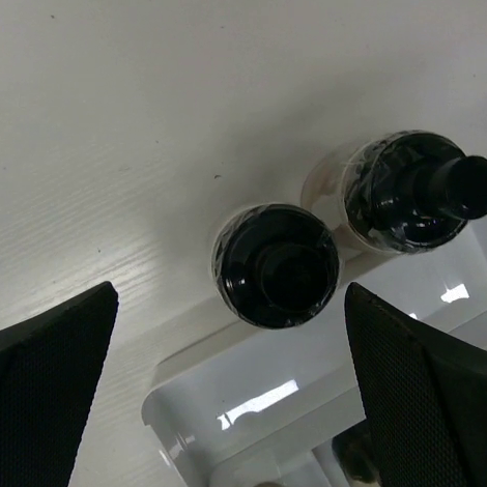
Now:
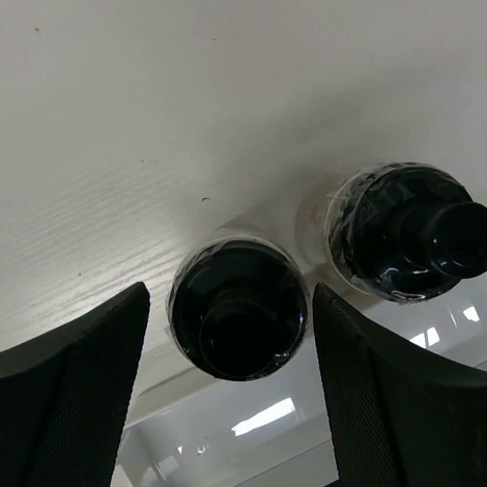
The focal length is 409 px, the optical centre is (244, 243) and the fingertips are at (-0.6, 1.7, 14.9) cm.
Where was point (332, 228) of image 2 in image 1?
[347, 190]
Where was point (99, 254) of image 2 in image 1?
[119, 230]
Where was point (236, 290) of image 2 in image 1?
[281, 244]
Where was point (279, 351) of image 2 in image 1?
[319, 298]
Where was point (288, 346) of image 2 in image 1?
[324, 294]
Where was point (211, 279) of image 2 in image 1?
[257, 235]
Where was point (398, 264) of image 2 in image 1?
[408, 218]
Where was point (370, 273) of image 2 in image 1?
[386, 226]
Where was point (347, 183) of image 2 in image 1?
[359, 151]
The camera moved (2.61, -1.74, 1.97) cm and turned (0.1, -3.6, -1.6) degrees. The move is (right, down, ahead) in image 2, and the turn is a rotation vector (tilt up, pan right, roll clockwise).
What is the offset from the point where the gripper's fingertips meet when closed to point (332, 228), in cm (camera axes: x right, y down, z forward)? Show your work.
Match in image 1: (347, 190)
Lens distortion: small
Without the rotation = (347, 190) rotated by (-0.1, 3.6, 1.6) degrees = (376, 193)
Parallax in x = 376 - 332 = 44 px
Pixels from centre = 376 - 244 = 132 px
Depth = (focal length * move right - pixels from centre * move ahead) / parallax = (409 * 2.61 - 132 * 1.97) / 44 = (1067.49 - 260.04) / 44 = 807.45 / 44 = 18.4 cm
Right of the camera = (x - centre x) * depth / focal length = (332 - 244) * 18.4 / 409 = 4.0 cm
Down from the camera = (y - centre y) * depth / focal length = (228 - 243) * 18.4 / 409 = -0.7 cm
Offset = (right, down, depth) - fingertips = (4.0, -0.7, 18.4) - (-0.6, 1.7, 14.9) = (4.6, -2.4, 3.5) cm
Between the fingers? no
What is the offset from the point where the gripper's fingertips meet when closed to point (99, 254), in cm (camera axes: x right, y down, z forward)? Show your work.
Match in image 1: (119, 230)
Lens distortion: small
Without the rotation = (119, 230) rotated by (-0.1, 3.6, 1.6) degrees = (147, 228)
Parallax in x = 147 - 99 = 48 px
Pixels from centre = 147 - 244 = -97 px
Depth = (focal length * move right - pixels from centre * move ahead) / parallax = (409 * 2.61 - (-97) * 1.97) / 48 = (1067.49 - (-191.09)) / 48 = 1258.58 / 48 = 26.2 cm
Right of the camera = (x - centre x) * depth / focal length = (99 - 244) * 26.2 / 409 = -9.3 cm
Down from the camera = (y - centre y) * depth / focal length = (254 - 243) * 26.2 / 409 = 0.7 cm
Offset = (right, down, depth) - fingertips = (-9.3, 0.7, 26.2) - (-0.6, 1.7, 14.9) = (-8.7, -1.0, 11.3) cm
Between the fingers? no
